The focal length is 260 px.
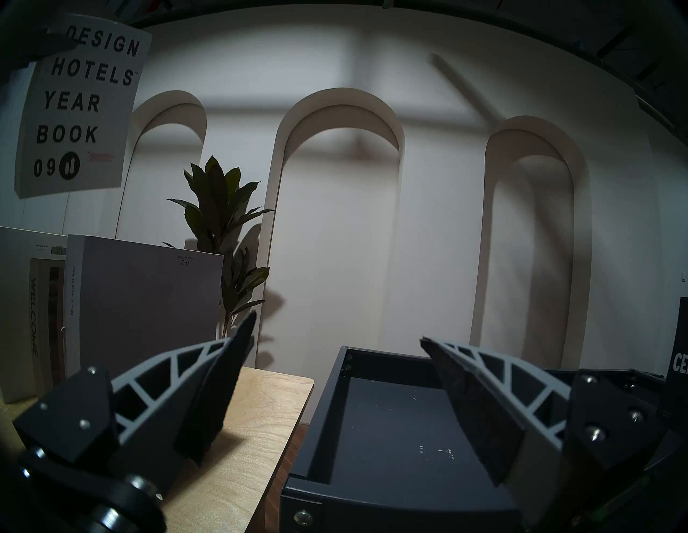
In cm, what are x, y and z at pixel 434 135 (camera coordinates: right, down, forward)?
(57.2, -80.2, 150.7)

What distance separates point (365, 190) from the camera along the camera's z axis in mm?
1711

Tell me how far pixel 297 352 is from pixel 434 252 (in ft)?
3.486

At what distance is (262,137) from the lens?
1.575m

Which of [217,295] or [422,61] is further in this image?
[422,61]

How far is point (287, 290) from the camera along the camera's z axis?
172.7cm

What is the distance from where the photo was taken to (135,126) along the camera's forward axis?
5.747 ft

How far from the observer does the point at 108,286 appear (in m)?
0.191

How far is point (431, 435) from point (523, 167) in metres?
1.982

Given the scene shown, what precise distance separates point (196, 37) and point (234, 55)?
0.476 metres

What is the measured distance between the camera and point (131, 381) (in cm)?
6.3

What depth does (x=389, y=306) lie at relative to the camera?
1477 millimetres

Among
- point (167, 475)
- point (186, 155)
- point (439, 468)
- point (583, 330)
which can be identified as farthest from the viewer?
point (186, 155)

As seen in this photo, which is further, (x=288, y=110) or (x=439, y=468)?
(x=288, y=110)

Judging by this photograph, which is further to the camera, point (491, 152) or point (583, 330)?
point (491, 152)

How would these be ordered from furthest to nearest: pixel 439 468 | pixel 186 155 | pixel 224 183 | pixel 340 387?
pixel 186 155
pixel 224 183
pixel 340 387
pixel 439 468

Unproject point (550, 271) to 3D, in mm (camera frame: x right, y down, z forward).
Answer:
(1411, 25, 1602)

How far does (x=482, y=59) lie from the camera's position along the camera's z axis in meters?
1.509

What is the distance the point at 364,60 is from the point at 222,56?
1.021 m

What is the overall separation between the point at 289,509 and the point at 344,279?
1.557m

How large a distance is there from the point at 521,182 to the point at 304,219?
4.920ft

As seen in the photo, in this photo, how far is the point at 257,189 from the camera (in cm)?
156.1

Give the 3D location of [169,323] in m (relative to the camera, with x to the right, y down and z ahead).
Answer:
(-0.179, 0.059, 0.260)
